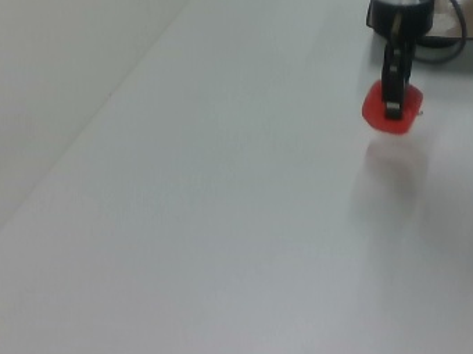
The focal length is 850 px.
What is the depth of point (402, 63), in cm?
103.3
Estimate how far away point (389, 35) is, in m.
1.02
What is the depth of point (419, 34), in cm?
101.3
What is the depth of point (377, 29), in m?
1.03
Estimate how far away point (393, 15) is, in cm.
99.9
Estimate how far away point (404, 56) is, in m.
1.03
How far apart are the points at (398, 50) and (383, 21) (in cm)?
4.2
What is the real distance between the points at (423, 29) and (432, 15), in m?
0.02
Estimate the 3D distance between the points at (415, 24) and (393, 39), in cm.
3.3
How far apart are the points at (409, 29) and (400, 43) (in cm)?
2.2
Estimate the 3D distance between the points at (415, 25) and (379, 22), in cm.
4.3
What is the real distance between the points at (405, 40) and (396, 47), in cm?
1.5
